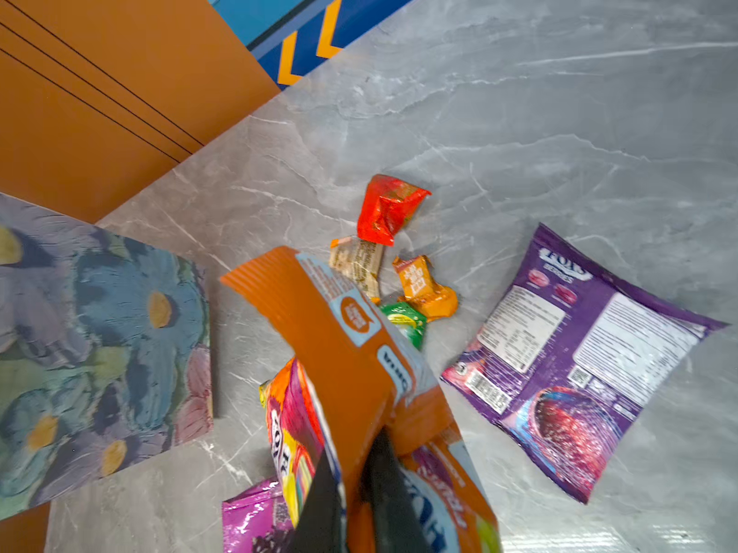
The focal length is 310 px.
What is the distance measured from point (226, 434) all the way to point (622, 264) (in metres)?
0.481

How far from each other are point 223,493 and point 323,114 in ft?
1.696

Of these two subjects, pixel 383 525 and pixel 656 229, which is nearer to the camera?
pixel 383 525

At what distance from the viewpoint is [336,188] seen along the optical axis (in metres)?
0.436

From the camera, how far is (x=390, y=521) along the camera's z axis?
0.206ft

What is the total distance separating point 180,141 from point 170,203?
0.393 ft

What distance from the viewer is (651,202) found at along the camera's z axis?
284 millimetres

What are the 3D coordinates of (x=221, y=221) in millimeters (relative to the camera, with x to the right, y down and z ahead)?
(-254, -89, 521)

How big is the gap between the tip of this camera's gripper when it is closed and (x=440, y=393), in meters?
0.034

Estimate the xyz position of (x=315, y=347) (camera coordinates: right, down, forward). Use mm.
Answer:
(-15, 18, 85)

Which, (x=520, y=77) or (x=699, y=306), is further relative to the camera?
(x=520, y=77)

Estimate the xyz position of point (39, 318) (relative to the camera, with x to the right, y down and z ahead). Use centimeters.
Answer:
(-28.9, 3.4, 26.1)

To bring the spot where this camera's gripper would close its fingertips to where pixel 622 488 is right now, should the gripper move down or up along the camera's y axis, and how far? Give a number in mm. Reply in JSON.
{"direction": "down", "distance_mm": 104}

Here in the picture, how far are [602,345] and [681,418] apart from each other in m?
0.075

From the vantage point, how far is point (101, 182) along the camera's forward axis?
0.641 metres

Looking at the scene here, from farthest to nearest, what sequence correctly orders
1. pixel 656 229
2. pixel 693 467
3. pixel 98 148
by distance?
pixel 98 148
pixel 656 229
pixel 693 467

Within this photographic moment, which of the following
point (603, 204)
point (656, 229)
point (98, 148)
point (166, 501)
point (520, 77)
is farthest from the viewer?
point (98, 148)

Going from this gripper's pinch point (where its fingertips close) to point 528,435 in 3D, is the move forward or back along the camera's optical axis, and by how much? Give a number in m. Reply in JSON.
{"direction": "forward", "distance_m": 0.172}

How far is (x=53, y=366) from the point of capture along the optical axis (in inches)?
10.36

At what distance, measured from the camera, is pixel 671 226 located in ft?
0.902

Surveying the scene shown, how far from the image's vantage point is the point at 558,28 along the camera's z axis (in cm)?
35.7

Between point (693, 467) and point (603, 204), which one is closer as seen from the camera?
point (693, 467)

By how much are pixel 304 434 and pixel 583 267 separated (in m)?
0.263

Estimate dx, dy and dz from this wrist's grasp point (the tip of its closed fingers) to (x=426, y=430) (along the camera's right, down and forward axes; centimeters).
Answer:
(2.3, -0.3, 0.4)

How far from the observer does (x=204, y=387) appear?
41.4 cm

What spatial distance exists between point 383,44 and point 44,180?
71.5 cm

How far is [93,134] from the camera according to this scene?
0.546 meters
